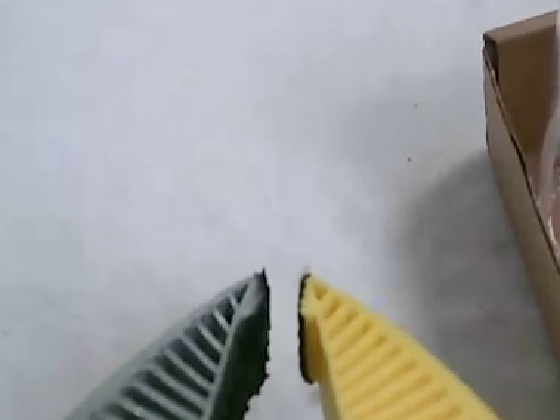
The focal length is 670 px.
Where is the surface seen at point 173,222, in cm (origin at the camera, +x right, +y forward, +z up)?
(-3.5, 22.2, -0.4)

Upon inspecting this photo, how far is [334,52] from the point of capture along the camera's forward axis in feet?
0.780

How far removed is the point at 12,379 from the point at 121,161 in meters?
0.078

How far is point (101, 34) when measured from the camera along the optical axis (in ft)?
0.896

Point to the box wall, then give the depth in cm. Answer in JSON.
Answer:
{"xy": [534, 222], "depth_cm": 14.6}

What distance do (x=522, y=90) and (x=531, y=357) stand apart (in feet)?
0.228

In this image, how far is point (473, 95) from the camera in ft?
0.702

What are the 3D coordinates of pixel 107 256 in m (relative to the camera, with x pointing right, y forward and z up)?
(-0.056, 0.222, -0.015)

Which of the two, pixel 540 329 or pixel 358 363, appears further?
pixel 540 329

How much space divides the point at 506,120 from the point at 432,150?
0.059 m

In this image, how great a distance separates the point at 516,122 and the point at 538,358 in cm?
6.3

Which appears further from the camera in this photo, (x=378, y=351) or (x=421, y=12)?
(x=421, y=12)

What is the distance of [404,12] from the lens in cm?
23.8

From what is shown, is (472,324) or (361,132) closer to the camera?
(472,324)

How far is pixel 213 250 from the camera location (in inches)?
8.38

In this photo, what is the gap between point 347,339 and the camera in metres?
0.116

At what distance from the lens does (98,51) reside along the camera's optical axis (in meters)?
0.269

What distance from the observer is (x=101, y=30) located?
275 mm
